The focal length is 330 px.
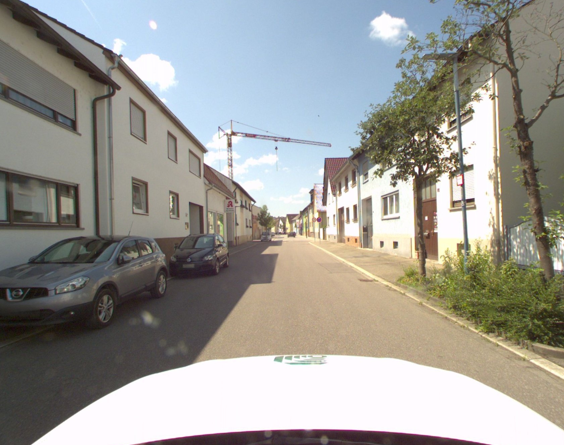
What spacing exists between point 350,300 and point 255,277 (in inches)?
191

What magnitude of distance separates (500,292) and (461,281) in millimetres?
1183

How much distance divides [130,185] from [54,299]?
9129mm

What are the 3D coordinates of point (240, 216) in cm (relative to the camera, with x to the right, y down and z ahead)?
(-528, -64, 4259)

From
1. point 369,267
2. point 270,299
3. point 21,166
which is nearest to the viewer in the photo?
point 270,299

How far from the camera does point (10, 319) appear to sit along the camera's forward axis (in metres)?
4.97

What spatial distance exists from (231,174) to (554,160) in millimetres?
72988

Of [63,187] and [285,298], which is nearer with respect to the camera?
[285,298]

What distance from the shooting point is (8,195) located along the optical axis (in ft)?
24.7

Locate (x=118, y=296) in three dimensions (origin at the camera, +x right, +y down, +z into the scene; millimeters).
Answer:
(-3027, 1363, 6174)

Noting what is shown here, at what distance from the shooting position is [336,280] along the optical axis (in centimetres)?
985

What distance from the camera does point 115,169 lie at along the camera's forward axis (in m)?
11.5

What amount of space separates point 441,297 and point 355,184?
19858 mm

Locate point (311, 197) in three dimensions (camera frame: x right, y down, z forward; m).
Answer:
(6.77, -5.36, 72.90)

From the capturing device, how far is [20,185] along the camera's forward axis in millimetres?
10631

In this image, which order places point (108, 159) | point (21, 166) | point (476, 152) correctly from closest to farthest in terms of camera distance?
1. point (21, 166)
2. point (476, 152)
3. point (108, 159)

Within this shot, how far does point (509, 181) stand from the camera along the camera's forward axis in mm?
8516

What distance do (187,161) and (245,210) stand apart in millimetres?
28351

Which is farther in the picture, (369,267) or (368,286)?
(369,267)

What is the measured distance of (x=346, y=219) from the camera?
30.3m

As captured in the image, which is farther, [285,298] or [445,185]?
[445,185]

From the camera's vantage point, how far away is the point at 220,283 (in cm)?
998

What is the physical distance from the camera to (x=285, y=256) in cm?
1922
